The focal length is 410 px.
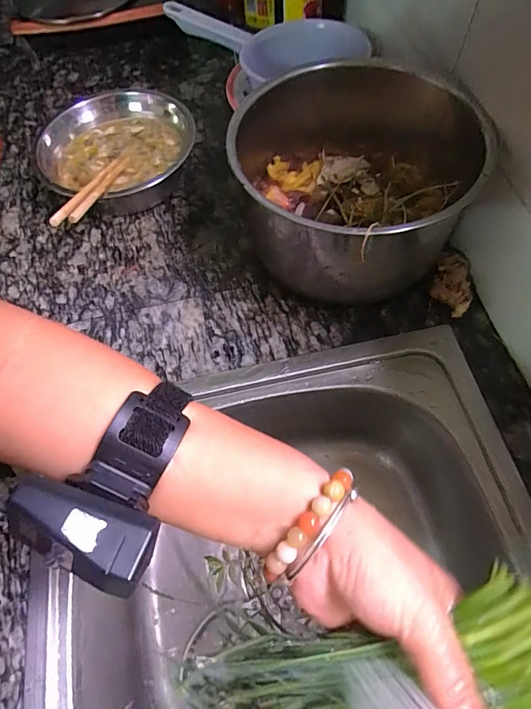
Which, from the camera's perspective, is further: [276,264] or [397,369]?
[276,264]

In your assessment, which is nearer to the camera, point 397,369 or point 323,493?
point 323,493

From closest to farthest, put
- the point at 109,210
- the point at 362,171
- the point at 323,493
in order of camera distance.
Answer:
the point at 323,493
the point at 362,171
the point at 109,210

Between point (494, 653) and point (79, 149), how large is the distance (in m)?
0.621

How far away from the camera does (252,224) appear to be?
1.629ft

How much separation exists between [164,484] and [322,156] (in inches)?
15.91

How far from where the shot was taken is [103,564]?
0.183 meters

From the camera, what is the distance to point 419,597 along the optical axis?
0.600 ft

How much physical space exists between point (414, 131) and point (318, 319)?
22.3 cm

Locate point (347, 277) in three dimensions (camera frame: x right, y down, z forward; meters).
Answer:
(0.086, -0.081, 0.435)

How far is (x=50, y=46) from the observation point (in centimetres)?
65.0

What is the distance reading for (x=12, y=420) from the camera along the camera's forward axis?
8.31 inches

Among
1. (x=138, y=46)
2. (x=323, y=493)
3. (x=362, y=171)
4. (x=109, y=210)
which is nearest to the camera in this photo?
(x=323, y=493)

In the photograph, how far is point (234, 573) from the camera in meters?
0.467

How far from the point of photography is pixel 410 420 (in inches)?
15.97

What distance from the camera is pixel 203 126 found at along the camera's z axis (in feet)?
1.937

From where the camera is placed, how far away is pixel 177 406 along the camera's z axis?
22.8cm

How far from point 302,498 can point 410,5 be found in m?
0.598

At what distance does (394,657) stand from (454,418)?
9.28 inches

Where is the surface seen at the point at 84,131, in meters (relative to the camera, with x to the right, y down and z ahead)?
(-0.236, -0.291, 0.541)

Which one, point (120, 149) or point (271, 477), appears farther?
point (120, 149)

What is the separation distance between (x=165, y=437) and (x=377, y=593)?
0.123m

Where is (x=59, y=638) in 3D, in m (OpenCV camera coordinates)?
(-0.161, 0.222, 0.325)
